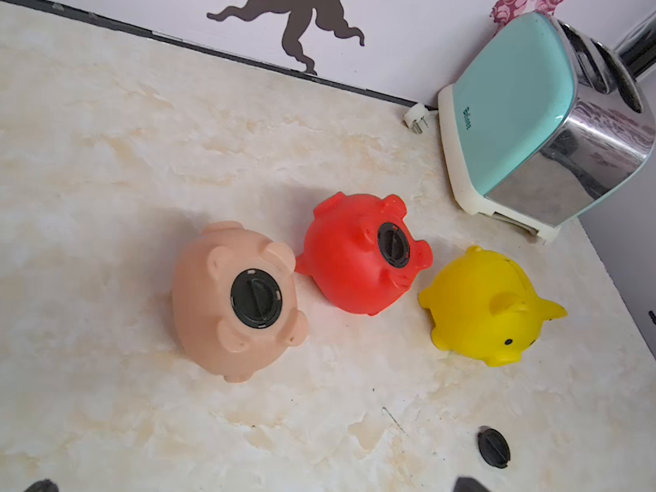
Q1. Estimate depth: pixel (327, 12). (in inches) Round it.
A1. 25 in from the camera.

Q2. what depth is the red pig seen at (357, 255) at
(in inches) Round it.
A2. Approximately 15 in.

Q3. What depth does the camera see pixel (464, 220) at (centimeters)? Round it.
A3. It's roughly 65 cm from the lens.

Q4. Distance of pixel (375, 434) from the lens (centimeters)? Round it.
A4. About 40 cm from the camera.

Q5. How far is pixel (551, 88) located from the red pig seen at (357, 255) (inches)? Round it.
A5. ~14 in

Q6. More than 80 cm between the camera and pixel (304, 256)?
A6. nope

